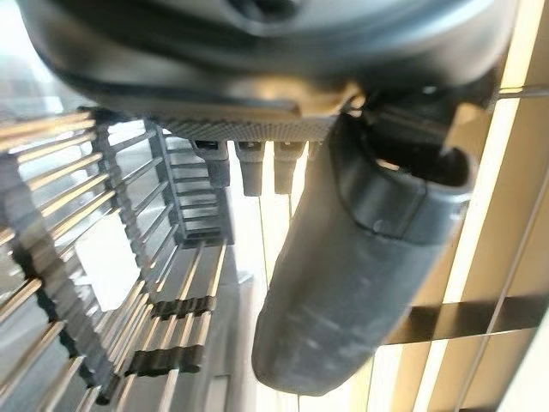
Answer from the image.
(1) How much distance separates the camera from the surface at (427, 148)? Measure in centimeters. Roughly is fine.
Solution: I'd estimate 6 centimeters.
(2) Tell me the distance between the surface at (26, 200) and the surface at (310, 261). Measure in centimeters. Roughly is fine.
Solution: It's about 17 centimeters.
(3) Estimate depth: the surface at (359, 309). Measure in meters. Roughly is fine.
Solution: The depth is 0.06 meters.
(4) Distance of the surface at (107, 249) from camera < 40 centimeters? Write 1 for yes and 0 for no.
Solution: 1
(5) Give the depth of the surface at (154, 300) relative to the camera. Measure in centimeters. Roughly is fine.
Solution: 27 centimeters or so.
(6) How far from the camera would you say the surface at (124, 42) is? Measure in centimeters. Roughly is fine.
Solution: Close to 4 centimeters.
